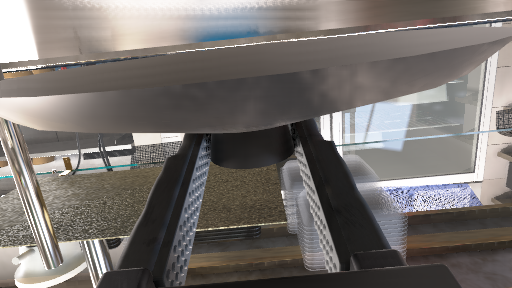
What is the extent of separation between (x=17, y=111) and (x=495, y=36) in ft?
0.353

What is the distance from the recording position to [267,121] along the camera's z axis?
6.4 centimetres

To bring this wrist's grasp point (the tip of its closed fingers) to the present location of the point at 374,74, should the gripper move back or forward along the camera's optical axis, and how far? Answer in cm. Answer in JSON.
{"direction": "back", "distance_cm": 11.4}

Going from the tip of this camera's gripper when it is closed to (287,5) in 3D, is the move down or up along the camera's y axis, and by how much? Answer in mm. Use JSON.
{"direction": "up", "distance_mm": 56}

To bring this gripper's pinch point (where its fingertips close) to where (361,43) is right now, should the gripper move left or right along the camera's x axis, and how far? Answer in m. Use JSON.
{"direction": "right", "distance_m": 0.038}

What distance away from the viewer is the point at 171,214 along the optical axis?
0.321 feet

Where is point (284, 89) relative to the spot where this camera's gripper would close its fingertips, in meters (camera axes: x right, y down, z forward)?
(0.008, -0.001, -0.117)

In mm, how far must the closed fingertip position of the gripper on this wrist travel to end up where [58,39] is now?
130

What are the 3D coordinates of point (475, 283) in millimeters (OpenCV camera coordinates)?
(436, 277, 604)

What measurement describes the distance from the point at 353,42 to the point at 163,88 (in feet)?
0.282

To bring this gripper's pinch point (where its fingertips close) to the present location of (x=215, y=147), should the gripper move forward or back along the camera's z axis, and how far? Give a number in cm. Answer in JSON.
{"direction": "back", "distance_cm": 2.3}

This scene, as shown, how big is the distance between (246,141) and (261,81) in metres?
0.087

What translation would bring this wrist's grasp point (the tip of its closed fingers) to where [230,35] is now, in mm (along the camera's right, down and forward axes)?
(-22, -98, 129)

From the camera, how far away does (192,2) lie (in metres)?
0.110

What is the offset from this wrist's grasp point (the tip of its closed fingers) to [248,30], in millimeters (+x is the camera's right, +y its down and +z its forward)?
(-4, -89, 91)

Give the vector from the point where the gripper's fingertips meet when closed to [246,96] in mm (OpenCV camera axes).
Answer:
(1, 0, -116)

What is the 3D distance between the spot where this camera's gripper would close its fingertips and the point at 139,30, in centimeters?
8.9

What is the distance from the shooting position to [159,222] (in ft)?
0.307

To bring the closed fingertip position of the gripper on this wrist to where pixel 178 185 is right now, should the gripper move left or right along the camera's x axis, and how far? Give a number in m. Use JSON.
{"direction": "left", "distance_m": 0.025}

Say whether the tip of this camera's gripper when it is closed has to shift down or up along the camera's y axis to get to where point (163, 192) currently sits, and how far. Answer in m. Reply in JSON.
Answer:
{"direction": "down", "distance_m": 0.025}
